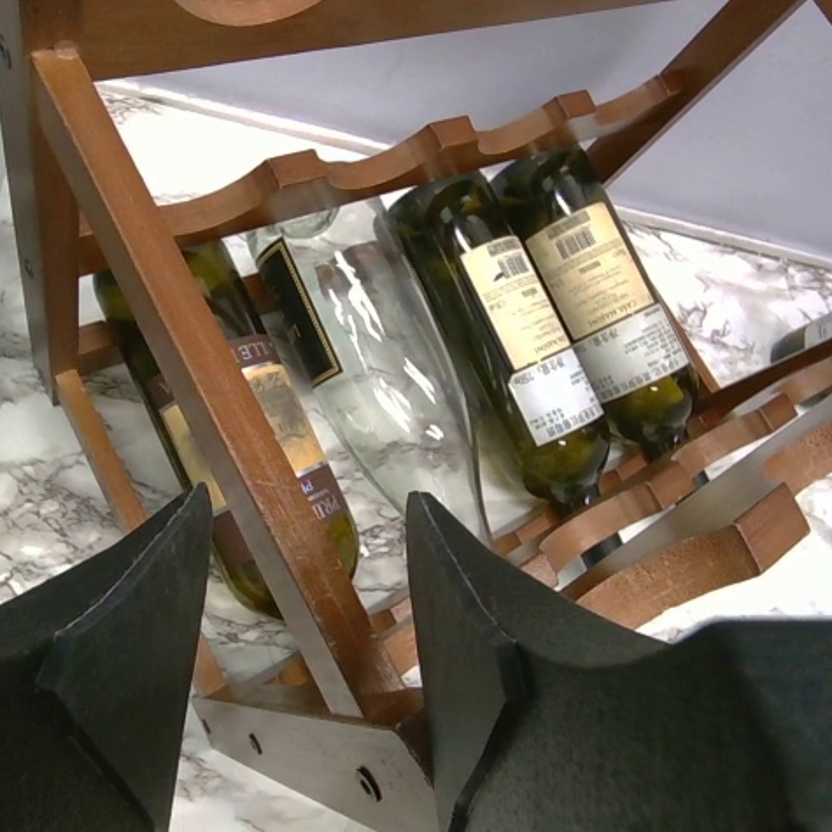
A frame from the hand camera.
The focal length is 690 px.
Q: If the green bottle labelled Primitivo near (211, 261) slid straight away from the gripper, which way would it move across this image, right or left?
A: left
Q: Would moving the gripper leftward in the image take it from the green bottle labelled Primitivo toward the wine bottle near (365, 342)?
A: no
